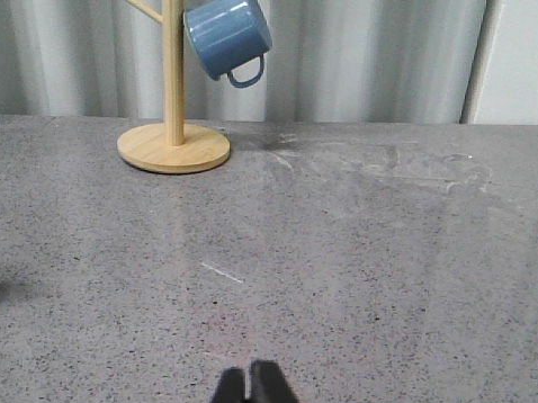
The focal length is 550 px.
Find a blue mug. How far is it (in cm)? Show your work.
Position in the image: (227, 30)
Opposite edges: (198, 56), (267, 27)
Size in pixels = sqrt((267 - 198)**2 + (56 - 27)**2) = 75 px
True size ~ 7.3 cm
Distance = focal length * true size / size in pixels = 550 * 7.3 / 75 = 53.5 cm
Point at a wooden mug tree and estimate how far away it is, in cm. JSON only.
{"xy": [175, 146], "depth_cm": 61.6}
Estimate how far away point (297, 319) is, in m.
0.38
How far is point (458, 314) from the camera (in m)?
0.39
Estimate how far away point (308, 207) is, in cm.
52.8
